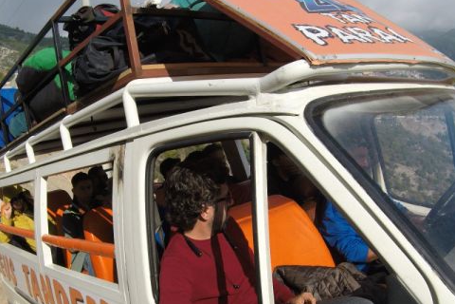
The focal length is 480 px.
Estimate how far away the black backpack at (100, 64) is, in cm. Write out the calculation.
Endpoints: (72, 77), (126, 46)
Real size ≈ 32.0 cm
Size in pixels = √((126 - 72)² + (77 - 46)²) = 62 px
Depth = focal length · real size / size in pixels = 480 · 32.0 / 62 = 247.7 cm
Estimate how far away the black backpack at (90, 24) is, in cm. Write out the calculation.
Endpoints: (69, 46), (117, 7)
Real size ≈ 38.3 cm
Size in pixels = √((117 - 69)² + (46 - 7)²) = 62 px
Depth = focal length · real size / size in pixels = 480 · 38.3 / 62 = 296.5 cm
